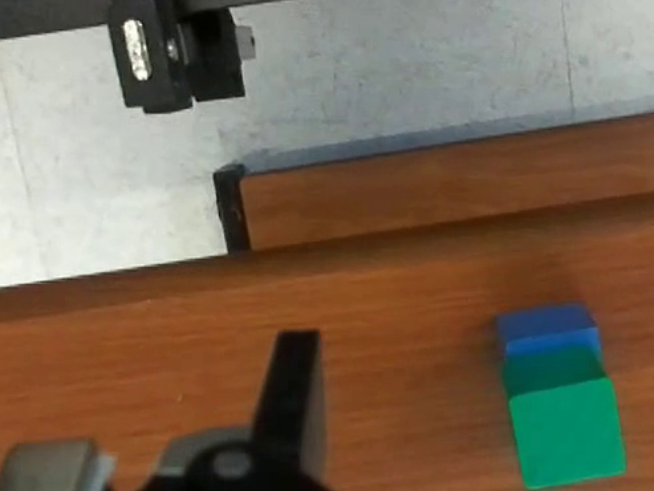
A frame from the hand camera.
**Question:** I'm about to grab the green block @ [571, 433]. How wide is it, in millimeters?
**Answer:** The green block @ [571, 433]: about 29 mm.

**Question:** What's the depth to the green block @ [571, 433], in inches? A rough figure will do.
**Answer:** Somewhere near 11 in.

